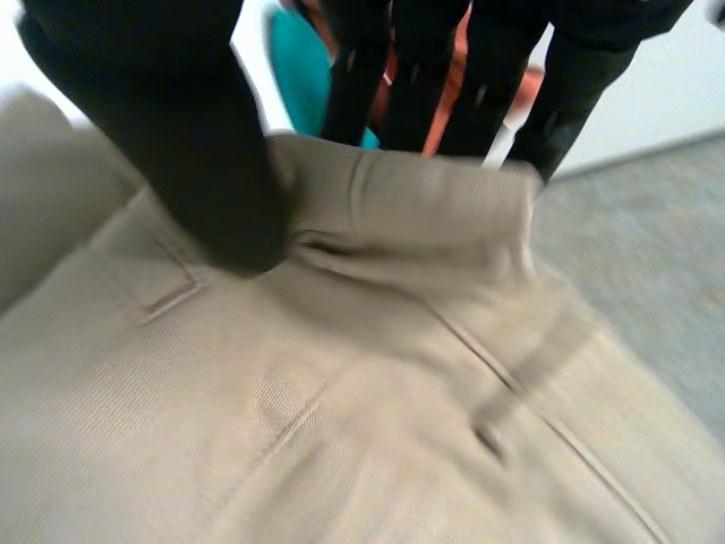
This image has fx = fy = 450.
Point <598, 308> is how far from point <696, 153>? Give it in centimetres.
Approximately 35.2 cm

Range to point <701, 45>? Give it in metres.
Approximately 0.677 m

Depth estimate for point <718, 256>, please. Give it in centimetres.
Approximately 65.1 cm

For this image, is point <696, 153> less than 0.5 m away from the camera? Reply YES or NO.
NO

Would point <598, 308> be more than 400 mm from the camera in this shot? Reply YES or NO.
YES

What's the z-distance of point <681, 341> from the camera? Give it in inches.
Approximately 23.8 in

